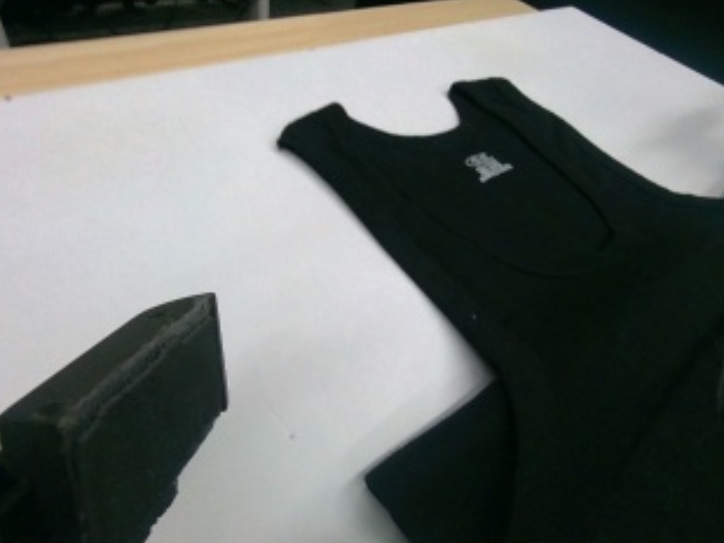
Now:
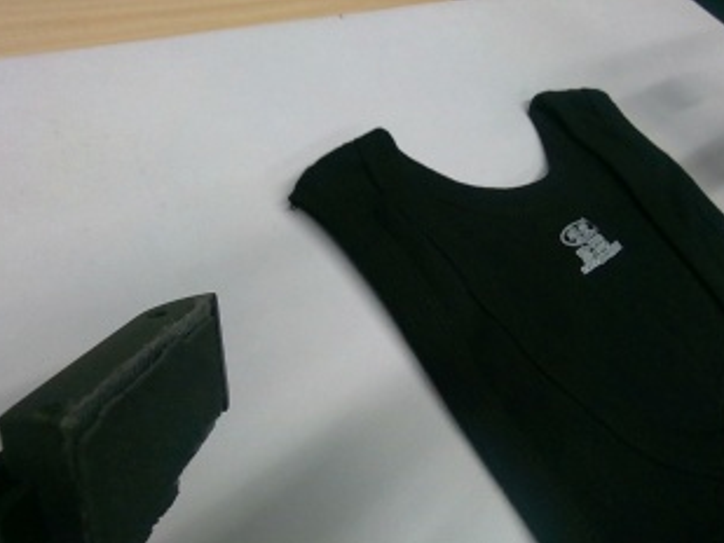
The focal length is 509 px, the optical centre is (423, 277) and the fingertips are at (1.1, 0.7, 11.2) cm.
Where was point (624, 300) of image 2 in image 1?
[510, 195]
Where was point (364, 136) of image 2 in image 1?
[325, 108]
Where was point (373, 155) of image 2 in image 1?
[332, 120]
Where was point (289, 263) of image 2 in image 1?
[280, 181]
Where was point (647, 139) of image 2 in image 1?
[537, 104]
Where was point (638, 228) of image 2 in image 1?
[526, 156]
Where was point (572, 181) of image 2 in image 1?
[477, 131]
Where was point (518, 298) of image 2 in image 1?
[431, 192]
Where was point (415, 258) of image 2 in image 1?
[360, 171]
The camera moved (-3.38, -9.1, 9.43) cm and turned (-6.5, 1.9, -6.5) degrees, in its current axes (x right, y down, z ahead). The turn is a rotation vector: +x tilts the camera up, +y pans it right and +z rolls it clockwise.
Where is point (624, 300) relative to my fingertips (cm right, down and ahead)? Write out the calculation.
Same point in image 1: (510, 195)
Lens distortion: small
With the camera's turn undone = (510, 195) rotated by (6.5, -1.9, 6.5) degrees = (507, 145)
Parallax in y = 145 - 300 = -155 px
Pixels from centre = 145 - 277 = -132 px
Depth = (focal length × move down - pixels from centre × move ahead) / parallax = (509 × (-9.1) - (-132) × 9.43) / (-155) = (-4631.9 - (-1244.76)) / (-155) = -3387.14 / (-155) = 21.9 cm
Right of the camera = (x - centre x) × depth / focal length = (624 - 423) × 21.9 / 509 = 8.6 cm
Down from the camera = (y - centre y) × depth / focal length = (300 - 277) × 21.9 / 509 = 1.0 cm
Offset = (right, down, depth) - fingertips = (8.6, 1.0, 21.9) - (1.1, 0.7, 11.2) = (7.5, 0.3, 10.7) cm
Between the fingers? no
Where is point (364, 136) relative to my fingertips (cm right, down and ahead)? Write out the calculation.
Same point in image 1: (325, 108)
Lens distortion: small
With the camera's turn undone = (325, 108) rotated by (6.5, -1.9, 6.5) degrees = (327, 28)
Parallax in y = 28 - 136 = -108 px
Pixels from centre = 28 - 277 = -249 px
Depth = (focal length × move down - pixels from centre × move ahead) / parallax = (509 × (-9.1) - (-249) × 9.43) / (-108) = (-4631.9 - (-2348.07)) / (-108) = -2283.83 / (-108) = 21.1 cm
Right of the camera = (x - centre x) × depth / focal length = (364 - 423) × 21.1 / 509 = -2.4 cm
Down from the camera = (y - centre y) × depth / focal length = (136 - 277) × 21.1 / 509 = -5.8 cm
Offset = (right, down, depth) - fingertips = (-2.4, -5.8, 21.1) - (1.1, 0.7, 11.2) = (-3.5, -6.5, 9.9) cm
Between the fingers? no
